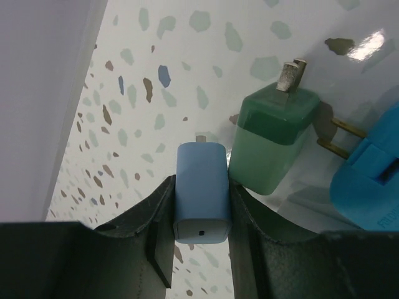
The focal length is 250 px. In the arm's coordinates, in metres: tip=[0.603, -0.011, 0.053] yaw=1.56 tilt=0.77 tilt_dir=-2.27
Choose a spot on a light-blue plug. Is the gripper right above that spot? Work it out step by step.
Light-blue plug: at (201, 190)
Going straight down, the gripper lands at: (231, 163)
Gap right in the picture ≈ 0.014 m (measured in the arm's xy plane; from this camera angle, the point appears left of the landing spot)
Gap up in the picture ≈ 0.009 m (measured in the arm's xy plane; from this camera angle, the point appears below the landing spot)
Picture right, in the arm's axes = (cos(yaw), sin(yaw)) = (cos(1.56), sin(1.56)) = (0.011, 1.000)
Picture up, in the arm's axes = (-sin(yaw), cos(yaw)) = (-1.000, 0.011)
Move = gap right × picture right + gap up × picture up = 0.014 × (0.011, 1.000) + 0.009 × (-1.000, 0.011) = (-0.009, 0.014) m
New position = tip + move = (0.603, -0.011) + (-0.009, 0.014) = (0.594, 0.003) m
Distance to move = √((-0.009)² + 0.014²) = 0.017 m
Lined up (within 0.02 m)? 0.017 < 0.02, so yes
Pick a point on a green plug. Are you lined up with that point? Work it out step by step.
Green plug: at (272, 140)
Going straight down, the gripper lands at: (231, 163)
Gap right in the picture ≈ 0.043 m
Gap up in the picture ≈ 0.039 m
Picture right, in the arm's axes = (cos(yaw), sin(yaw)) = (cos(1.56), sin(1.56)) = (0.011, 1.000)
Picture up, in the arm's axes = (-sin(yaw), cos(yaw)) = (-1.000, 0.011)
Move = gap right × picture right + gap up × picture up = 0.043 × (0.011, 1.000) + 0.039 × (-1.000, 0.011) = (-0.039, 0.043) m
New position = tip + move = (0.603, -0.011) + (-0.039, 0.043) = (0.564, 0.032) m
Distance to move = √((-0.039)² + 0.043²) = 0.058 m
Lined up (within 0.02 m)? 0.058 ≥ 0.02, so no
